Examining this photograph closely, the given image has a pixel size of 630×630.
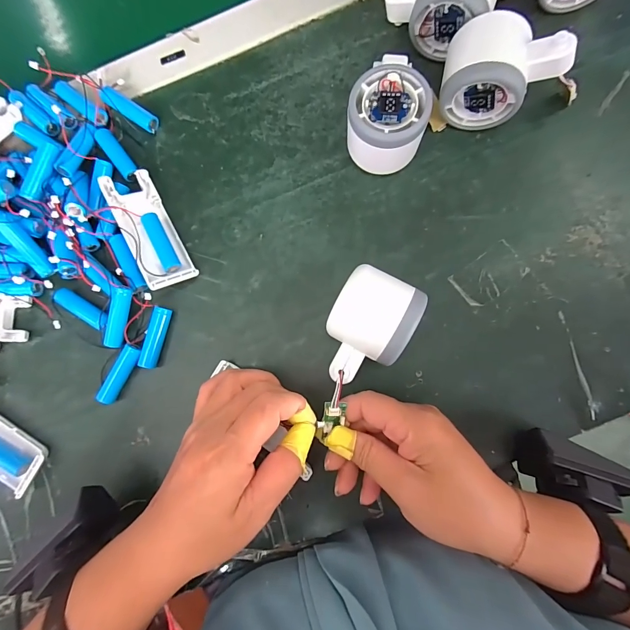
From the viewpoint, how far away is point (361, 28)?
1.009 ft

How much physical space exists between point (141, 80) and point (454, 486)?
40.7 cm

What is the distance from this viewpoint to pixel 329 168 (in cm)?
29.9

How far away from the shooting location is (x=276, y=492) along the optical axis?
207 millimetres

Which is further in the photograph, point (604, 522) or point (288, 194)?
point (288, 194)

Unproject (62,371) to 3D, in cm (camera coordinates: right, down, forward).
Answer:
(-21.4, 4.8, 29.4)

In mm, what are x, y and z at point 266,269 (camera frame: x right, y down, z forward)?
(-41, -39, 295)

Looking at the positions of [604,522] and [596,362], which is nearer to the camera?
[604,522]

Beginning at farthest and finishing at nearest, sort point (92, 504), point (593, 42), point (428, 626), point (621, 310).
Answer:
point (593, 42) → point (621, 310) → point (92, 504) → point (428, 626)

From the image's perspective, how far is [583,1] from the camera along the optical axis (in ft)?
0.937

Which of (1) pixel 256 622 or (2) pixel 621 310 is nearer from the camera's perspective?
(1) pixel 256 622

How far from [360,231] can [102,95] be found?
0.248 metres

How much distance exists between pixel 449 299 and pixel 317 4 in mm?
286

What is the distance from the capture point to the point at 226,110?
30.9 cm

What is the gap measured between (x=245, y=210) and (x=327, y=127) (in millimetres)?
102

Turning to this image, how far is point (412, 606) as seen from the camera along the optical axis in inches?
8.14

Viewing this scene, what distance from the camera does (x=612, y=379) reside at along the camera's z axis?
26.3 cm

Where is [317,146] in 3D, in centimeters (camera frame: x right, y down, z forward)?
(0.2, -14.7, 30.1)

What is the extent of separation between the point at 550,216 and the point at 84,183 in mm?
388

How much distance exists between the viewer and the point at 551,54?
0.235m

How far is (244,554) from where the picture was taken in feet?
0.875

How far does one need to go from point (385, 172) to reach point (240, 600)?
336mm

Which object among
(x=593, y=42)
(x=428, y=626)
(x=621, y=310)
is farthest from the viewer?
(x=593, y=42)
